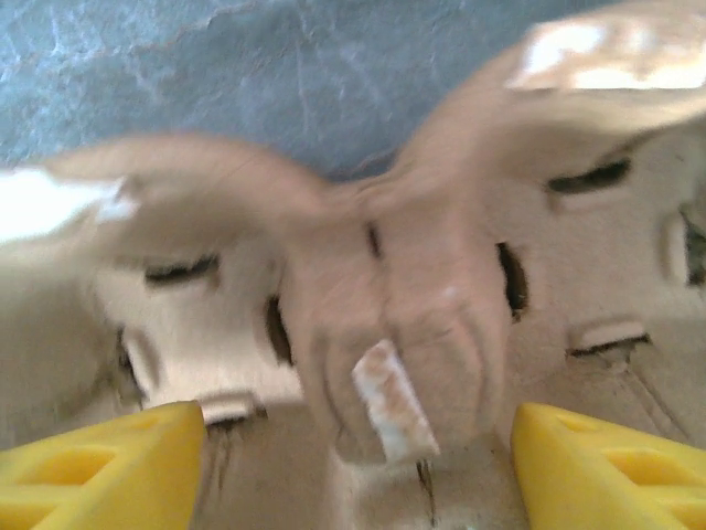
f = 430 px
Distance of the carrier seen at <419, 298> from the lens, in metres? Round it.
0.08
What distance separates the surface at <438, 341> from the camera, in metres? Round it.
0.08
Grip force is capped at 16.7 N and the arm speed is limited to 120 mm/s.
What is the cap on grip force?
16.7 N
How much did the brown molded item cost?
Can't tell from the photo.
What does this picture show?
A close, slightly blurry view of a brown molded cardboard-like tray with slots and torn whitish label scraps, resting on a grey-blue surface between two yellow gripper fingers.
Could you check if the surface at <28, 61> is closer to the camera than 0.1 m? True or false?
False
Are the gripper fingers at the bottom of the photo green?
No, they are yellow.
